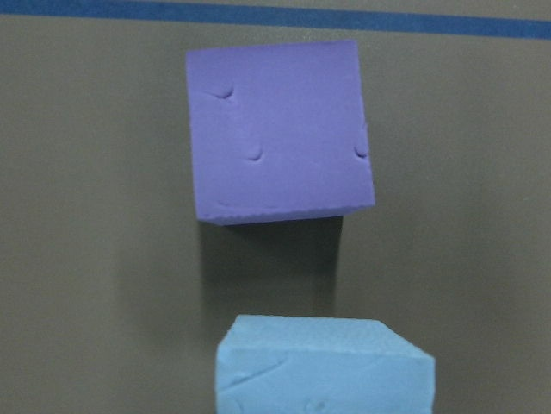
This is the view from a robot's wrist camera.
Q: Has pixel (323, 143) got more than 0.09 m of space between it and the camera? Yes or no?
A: yes
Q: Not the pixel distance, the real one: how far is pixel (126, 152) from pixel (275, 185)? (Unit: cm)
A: 9.8 cm
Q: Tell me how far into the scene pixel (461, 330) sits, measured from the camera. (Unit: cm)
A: 19.2 cm
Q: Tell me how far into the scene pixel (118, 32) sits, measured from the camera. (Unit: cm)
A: 20.2 cm
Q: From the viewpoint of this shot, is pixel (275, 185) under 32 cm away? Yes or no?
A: yes
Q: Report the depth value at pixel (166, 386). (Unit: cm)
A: 18.9 cm
